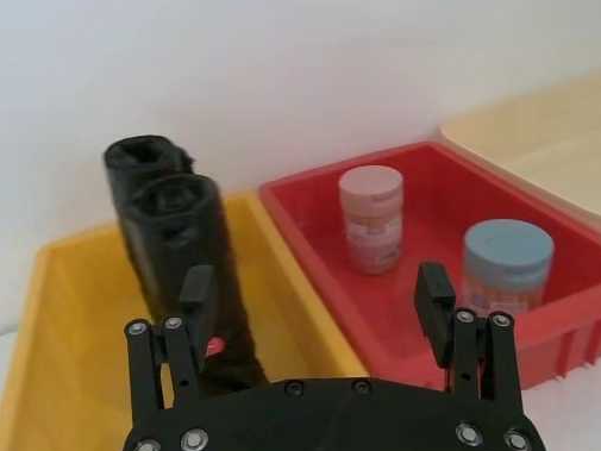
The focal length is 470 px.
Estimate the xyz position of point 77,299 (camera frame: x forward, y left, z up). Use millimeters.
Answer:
(395, 189, -63)

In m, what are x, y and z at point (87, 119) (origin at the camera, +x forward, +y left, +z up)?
(0.356, 0.161, 0.080)

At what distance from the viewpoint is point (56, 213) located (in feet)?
1.249

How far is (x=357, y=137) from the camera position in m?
0.465

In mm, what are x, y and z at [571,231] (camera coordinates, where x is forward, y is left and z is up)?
(319, -186, -4)

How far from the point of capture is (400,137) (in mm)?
489

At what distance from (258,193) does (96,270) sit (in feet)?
0.504

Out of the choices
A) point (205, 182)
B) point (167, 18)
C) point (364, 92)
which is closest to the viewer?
point (205, 182)

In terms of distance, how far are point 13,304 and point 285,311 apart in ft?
0.791

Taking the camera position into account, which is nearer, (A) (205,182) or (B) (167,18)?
(A) (205,182)

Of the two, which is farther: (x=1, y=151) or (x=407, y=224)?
(x=407, y=224)

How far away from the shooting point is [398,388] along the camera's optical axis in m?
0.114

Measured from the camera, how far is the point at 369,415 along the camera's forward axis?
0.108m

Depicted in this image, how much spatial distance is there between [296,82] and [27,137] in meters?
0.216

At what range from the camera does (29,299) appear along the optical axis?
0.327 meters

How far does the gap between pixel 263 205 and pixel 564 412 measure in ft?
0.887

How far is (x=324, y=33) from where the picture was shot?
0.405 m

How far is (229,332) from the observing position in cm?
23.5

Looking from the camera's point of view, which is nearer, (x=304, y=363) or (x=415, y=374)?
(x=415, y=374)

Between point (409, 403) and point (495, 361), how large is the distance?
44 mm

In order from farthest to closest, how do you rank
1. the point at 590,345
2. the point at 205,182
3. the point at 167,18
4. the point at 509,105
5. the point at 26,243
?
1. the point at 509,105
2. the point at 26,243
3. the point at 167,18
4. the point at 590,345
5. the point at 205,182

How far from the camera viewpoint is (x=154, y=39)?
345 millimetres

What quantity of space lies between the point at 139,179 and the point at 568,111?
52.6cm
